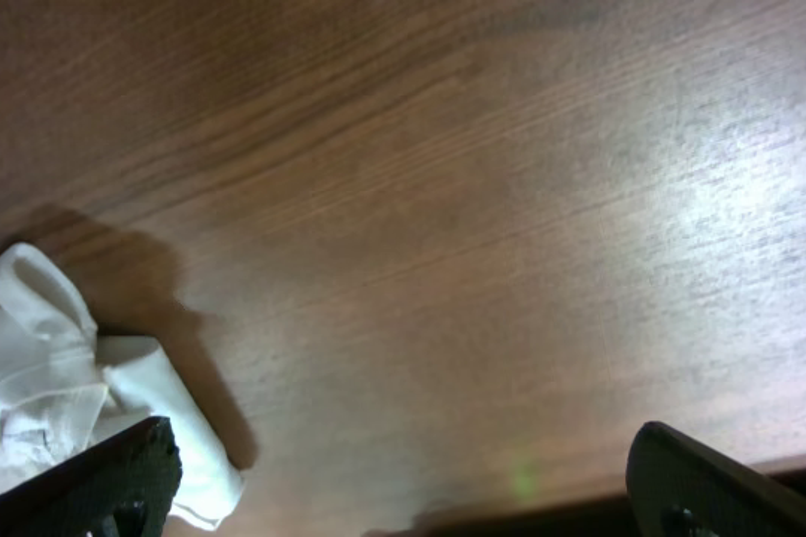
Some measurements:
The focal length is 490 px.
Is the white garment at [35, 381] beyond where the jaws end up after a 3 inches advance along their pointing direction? yes
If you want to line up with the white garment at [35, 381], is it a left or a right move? Going by the photo, left.
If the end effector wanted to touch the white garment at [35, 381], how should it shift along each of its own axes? Move 7.8 inches left, 3.6 inches down and 5.4 inches forward.
